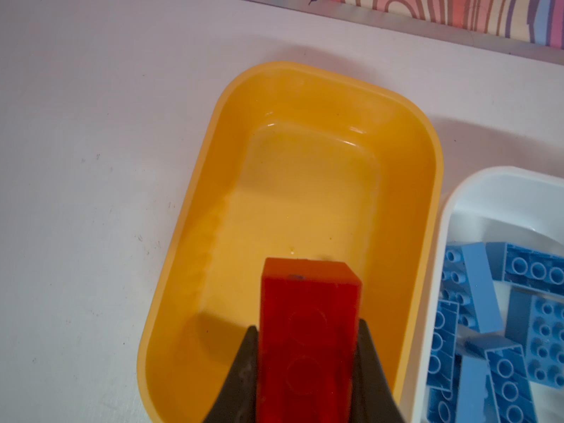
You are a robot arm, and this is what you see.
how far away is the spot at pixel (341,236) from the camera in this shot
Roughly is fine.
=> 22 cm
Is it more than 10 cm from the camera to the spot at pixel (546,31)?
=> Yes
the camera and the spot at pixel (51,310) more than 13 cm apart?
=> Yes
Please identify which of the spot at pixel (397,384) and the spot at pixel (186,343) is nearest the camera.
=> The spot at pixel (397,384)
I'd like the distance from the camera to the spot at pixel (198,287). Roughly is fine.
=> 20 cm
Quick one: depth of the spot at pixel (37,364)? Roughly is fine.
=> 21 cm
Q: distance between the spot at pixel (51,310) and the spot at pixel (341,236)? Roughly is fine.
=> 27 cm
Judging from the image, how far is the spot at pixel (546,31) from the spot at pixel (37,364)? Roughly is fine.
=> 59 cm
